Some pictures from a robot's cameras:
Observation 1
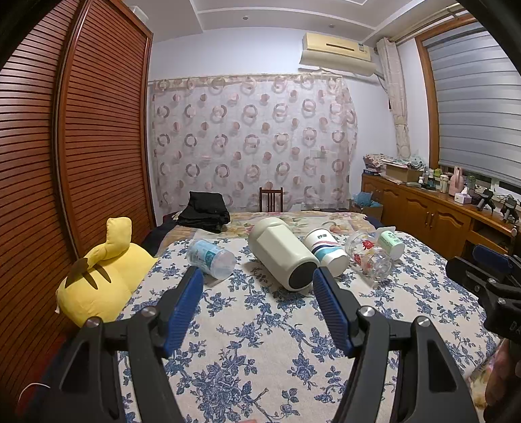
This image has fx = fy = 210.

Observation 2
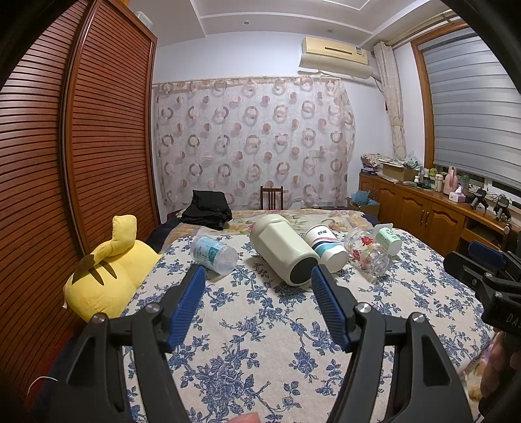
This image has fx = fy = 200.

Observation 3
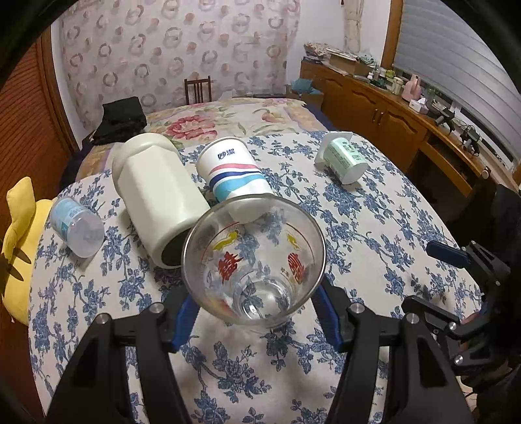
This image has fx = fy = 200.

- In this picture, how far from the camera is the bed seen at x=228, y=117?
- about 99.0 cm
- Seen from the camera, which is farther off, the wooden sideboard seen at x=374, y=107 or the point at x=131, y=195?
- the wooden sideboard seen at x=374, y=107
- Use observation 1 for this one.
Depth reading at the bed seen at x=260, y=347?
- about 21.2 cm
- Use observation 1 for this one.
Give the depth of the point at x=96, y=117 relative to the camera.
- about 62.1 cm
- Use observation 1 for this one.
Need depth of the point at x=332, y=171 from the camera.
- about 213.8 cm
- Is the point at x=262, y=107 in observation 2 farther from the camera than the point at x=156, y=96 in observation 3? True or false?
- true
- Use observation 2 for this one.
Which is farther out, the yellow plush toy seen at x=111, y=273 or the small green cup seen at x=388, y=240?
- the yellow plush toy
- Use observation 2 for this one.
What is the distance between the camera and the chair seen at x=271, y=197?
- about 220.0 cm
